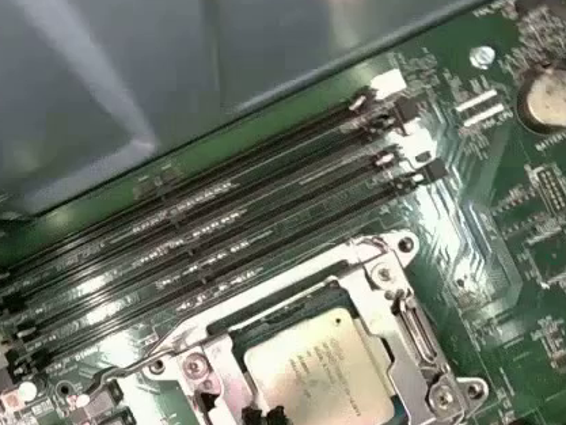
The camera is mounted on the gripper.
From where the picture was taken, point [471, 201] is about nineteen centimetres away.
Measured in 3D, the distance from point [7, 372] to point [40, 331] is two centimetres.
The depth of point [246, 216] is eighteen centimetres.
